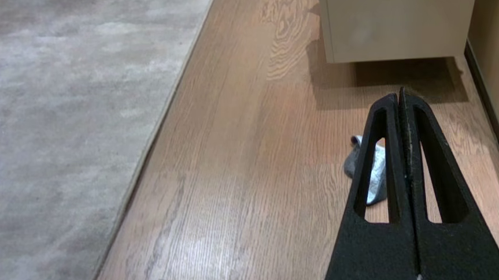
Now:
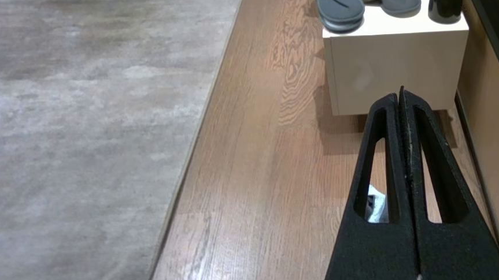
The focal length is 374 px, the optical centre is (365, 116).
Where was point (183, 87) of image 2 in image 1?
[161, 43]
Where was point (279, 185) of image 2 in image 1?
[266, 142]
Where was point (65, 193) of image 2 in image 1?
[19, 152]
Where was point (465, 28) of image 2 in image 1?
out of view
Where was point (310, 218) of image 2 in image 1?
[301, 176]
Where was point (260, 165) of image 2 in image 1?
[244, 121]
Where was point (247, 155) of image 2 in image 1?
[230, 110]
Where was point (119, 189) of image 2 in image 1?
[82, 147]
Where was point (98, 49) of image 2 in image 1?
[69, 6]
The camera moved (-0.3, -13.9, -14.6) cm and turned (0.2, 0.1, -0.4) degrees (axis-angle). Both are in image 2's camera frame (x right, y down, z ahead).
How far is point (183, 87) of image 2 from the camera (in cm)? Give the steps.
Match in image 1: (161, 43)
Lens distortion: small
With the camera's turn undone = (161, 43) rotated by (-0.2, -0.1, 0.4) degrees = (161, 43)
Disparity in y = 43 - 87 = -44 px
Pixels from centre = 43 - 116 = -73 px
Depth = (focal length · move down - pixels from centre · move ahead) / disparity = (374 · (-13.9) - (-73) · (-14.6)) / (-44) = (-5198.6 - 1065.8) / (-44) = -6264.4 / (-44) = 142.4 cm
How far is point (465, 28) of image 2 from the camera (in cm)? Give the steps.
Match in image 1: out of view, so can't triangulate
Estimated depth ≈ 97.2 cm
